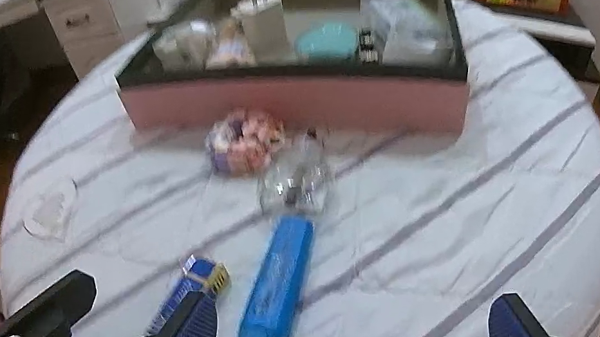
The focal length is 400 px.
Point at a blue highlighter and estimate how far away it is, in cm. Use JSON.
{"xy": [266, 323], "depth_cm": 18.8}
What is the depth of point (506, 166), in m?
0.263
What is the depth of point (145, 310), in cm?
20.6
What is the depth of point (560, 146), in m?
0.273
